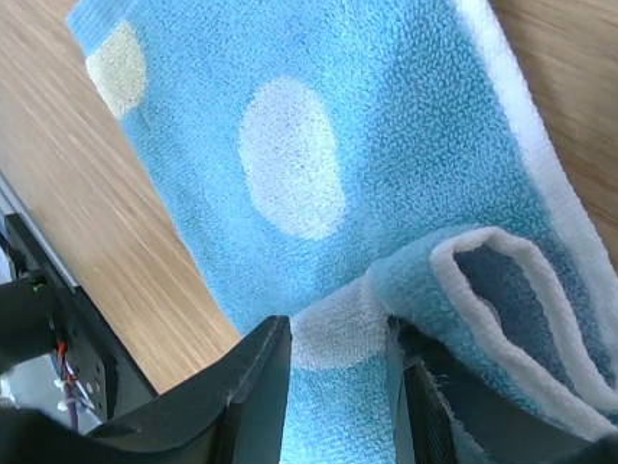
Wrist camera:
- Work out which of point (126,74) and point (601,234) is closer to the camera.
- Point (601,234).
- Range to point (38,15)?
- 13 in.
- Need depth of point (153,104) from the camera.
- 8 in.
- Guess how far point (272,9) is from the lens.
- 6 in.
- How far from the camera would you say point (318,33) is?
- 6 in.
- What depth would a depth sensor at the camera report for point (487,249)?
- 5 in.
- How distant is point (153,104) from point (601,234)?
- 6 in.
